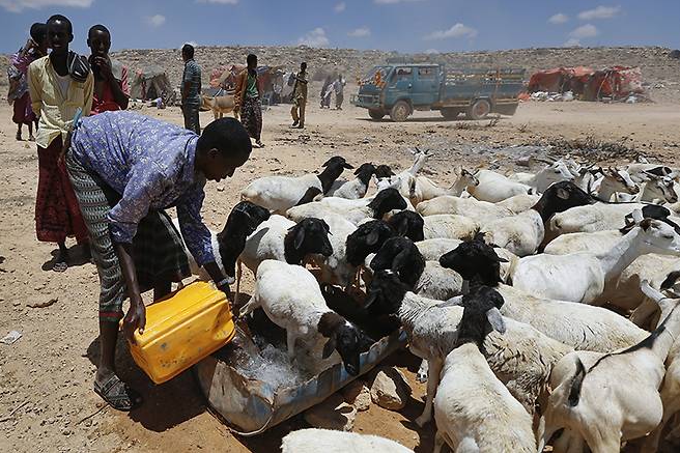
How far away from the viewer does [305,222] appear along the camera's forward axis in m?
5.17

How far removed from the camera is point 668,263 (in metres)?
5.02

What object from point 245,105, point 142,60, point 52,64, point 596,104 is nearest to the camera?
point 52,64

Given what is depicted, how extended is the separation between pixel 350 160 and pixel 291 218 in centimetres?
593

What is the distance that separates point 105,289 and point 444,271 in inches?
115

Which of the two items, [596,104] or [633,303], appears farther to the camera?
[596,104]

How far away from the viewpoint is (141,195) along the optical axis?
303 cm

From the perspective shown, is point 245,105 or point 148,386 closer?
point 148,386

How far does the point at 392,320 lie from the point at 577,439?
1.88m

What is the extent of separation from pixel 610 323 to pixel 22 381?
4538 mm

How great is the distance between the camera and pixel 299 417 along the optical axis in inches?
151

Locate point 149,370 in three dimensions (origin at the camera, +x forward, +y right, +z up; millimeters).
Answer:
(3341, -1218, -922)

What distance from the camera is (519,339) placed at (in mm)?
3630

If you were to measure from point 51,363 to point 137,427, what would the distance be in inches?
47.6

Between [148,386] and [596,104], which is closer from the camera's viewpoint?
[148,386]

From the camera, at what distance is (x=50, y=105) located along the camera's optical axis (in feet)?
16.3

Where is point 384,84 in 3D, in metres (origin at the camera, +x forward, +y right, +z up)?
(20.68, 1.75, 5.63)

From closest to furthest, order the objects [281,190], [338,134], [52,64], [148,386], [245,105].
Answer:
[148,386]
[52,64]
[281,190]
[245,105]
[338,134]

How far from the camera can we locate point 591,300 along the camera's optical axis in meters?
4.95

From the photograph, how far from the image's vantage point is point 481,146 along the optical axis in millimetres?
14537

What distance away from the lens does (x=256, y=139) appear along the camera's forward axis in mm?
12584

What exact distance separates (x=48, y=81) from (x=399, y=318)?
3914mm

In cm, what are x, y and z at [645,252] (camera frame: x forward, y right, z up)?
(514, 301, -26)
